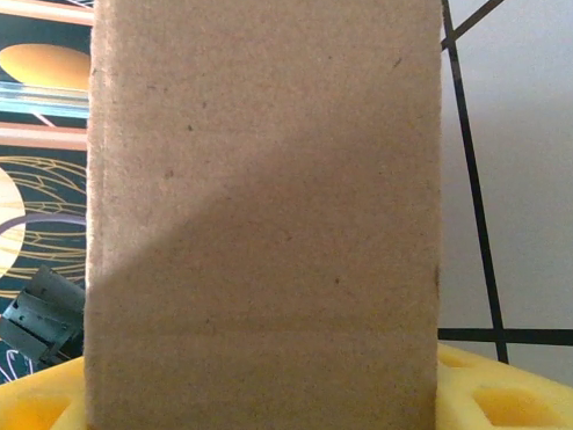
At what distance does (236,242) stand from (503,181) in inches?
4.13

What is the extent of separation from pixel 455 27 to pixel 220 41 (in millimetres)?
125

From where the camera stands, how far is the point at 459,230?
158mm

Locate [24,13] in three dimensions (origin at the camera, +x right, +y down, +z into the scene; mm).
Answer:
(-376, -290, 620)

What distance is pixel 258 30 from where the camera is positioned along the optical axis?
0.211 ft

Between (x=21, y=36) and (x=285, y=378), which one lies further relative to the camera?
(x=21, y=36)

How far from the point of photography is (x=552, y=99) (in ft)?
0.412

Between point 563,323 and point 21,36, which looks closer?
point 563,323

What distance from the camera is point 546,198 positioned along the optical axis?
0.127 metres

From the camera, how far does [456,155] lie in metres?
0.159

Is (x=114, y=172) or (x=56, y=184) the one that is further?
(x=56, y=184)

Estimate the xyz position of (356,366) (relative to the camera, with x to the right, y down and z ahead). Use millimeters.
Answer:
(10, 22, 68)

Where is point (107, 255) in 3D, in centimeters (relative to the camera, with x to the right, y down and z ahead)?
(-2.5, 0.6, 6.3)

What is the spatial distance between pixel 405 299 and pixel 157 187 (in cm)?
4.0

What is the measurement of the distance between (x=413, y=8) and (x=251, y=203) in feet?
0.124

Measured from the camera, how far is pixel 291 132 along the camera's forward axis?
66 mm

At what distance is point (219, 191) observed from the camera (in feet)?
0.212

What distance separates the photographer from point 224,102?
64mm

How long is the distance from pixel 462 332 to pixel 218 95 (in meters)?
0.126

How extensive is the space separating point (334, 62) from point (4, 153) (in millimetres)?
918

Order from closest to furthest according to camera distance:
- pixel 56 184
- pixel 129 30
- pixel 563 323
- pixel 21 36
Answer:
pixel 129 30, pixel 563 323, pixel 21 36, pixel 56 184

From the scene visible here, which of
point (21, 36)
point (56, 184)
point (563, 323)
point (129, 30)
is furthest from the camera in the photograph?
point (56, 184)

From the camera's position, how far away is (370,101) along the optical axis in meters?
0.068
